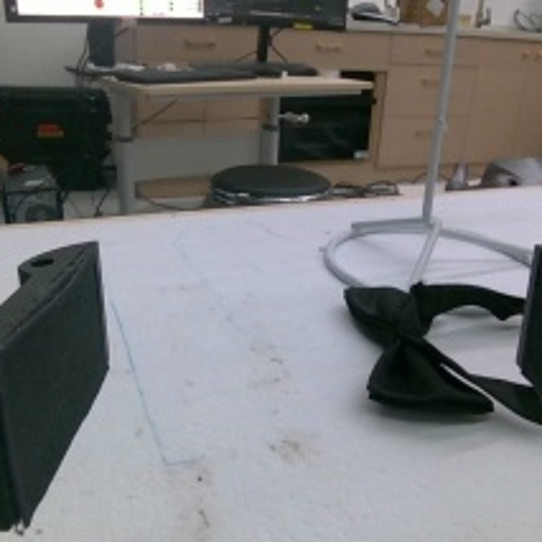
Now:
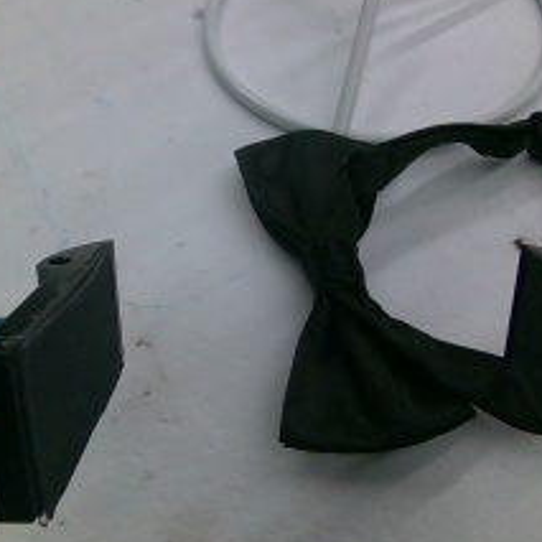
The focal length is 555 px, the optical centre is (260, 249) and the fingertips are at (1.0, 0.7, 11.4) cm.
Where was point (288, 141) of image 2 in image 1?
[378, 286]
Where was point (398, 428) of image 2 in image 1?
[442, 394]
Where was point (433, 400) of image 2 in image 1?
[467, 391]
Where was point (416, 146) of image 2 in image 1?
[455, 296]
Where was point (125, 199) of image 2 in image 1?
[271, 306]
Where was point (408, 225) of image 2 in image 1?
[451, 340]
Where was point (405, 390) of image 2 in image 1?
[449, 385]
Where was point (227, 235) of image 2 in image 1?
[334, 329]
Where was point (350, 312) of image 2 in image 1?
[413, 344]
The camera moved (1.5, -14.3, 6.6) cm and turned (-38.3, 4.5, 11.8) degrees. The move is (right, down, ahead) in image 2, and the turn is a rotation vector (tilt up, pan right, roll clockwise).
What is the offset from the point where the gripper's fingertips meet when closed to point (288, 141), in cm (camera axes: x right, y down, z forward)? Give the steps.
In image 1: (378, 286)
Lens distortion: small
Corrected for the turn = (378, 286) rotated by (38.3, -4.5, -11.8) degrees = (314, -155)
Parallax in y = -155 - 141 = -296 px
Pixels from centre = -155 - 249 = -404 px
Depth = (focal length × move down - pixels from centre × move ahead) / parallax = (555 × (-14.3) - (-404) × 6.6) / (-296) = (-7936.5 - (-2666.4)) / (-296) = -5270.1 / (-296) = 17.8 cm
Right of the camera = (x - centre x) × depth / focal length = (288 - 260) × 17.8 / 555 = 0.9 cm
Down from the camera = (y - centre y) × depth / focal length = (141 - 249) × 17.8 / 555 = -3.5 cm
From the fingertips = (right, down, depth) - fingertips = (0.9, -3.5, 17.8) - (1.0, 0.7, 11.4) = (-0.1, -4.2, 6.4) cm
Would the fingertips close on that exact spot? no
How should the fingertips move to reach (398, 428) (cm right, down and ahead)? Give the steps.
In image 1: (442, 394)
Lens distortion: small
Corrected for the turn = (442, 394) rotated by (38.3, -4.5, -11.8) degrees = (392, -31)
Parallax in y = -31 - 428 = -459 px
Pixels from centre = -31 - 249 = -280 px
Depth = (focal length × move down - pixels from centre × move ahead) / parallax = (555 × (-14.3) - (-280) × 6.6) / (-459) = (-7936.5 - (-1848)) / (-459) = -6088.5 / (-459) = 13.3 cm
Right of the camera = (x - centre x) × depth / focal length = (398 - 260) × 13.3 / 555 = 3.3 cm
Down from the camera = (y - centre y) × depth / focal length = (428 - 249) × 13.3 / 555 = 4.3 cm
From the fingertips = (right, down, depth) - fingertips = (3.3, 4.3, 13.3) - (1.0, 0.7, 11.4) = (2.3, 3.6, 1.9) cm
Would the fingertips close on that exact spot? no
